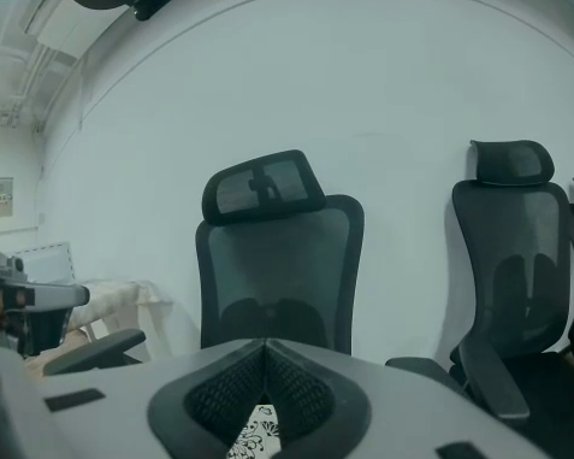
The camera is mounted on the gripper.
### closer to camera: pixel (158,305) or pixel (403,252)?
Pixel (403,252)

### what depth is pixel (305,333) at
41.2 centimeters

### how far away is pixel (280,270) from the camera in this shot
48.0 centimeters

### Say which is more distant from the camera: pixel (367,323) or pixel (342,284).
Pixel (367,323)

### i need the depth for pixel (197,130)
65.6 centimeters

### How far would I have to move to get from pixel (342,284) to pixel (403,252) in a straight line?
25.8 centimeters

### In the actual world, pixel (280,270) is how far from pixel (305,333)?
17.6 centimeters

### I'd like to know the distance between pixel (367,323) and pixel (197,130).
96.7 centimeters

